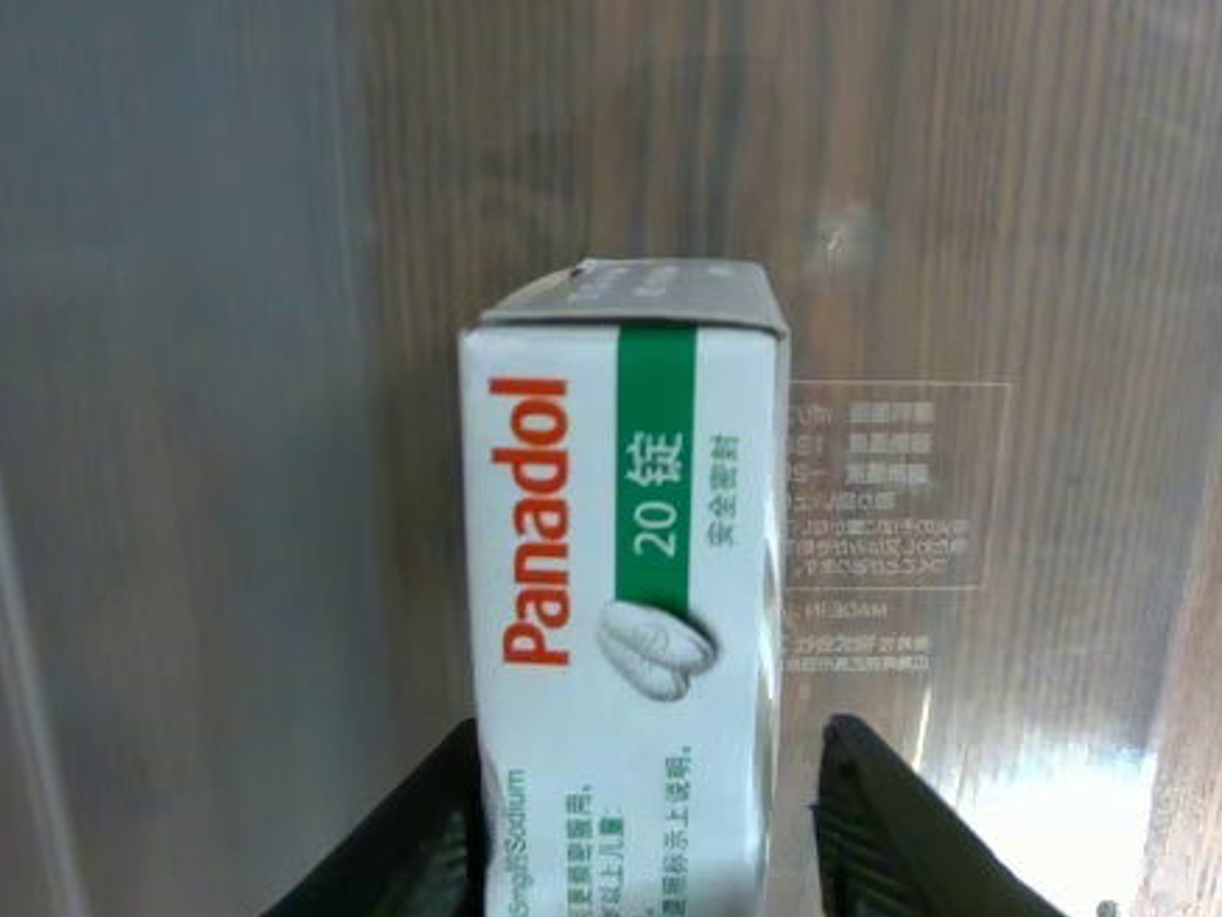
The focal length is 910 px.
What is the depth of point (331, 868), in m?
0.065
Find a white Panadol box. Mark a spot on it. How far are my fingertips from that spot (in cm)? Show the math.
Where the fingertips would meet: pixel (661, 764), depth ≈ 9.5 cm
White Panadol box: pixel (624, 362), depth ≈ 6.8 cm
Ahead = object depth - fingertip depth = 6.8 - 9.5 = -2.7 cm
Right of the fingertips ≈ -0.2 cm
Down from the fingertips ≈ -4.0 cm
Straight-line distance = √(ahead² + right² + down²) = √((-2.7)² + (-0.2)² + (-4.0)²) = 4.8 cm
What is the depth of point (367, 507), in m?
0.125
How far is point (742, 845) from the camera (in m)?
0.079
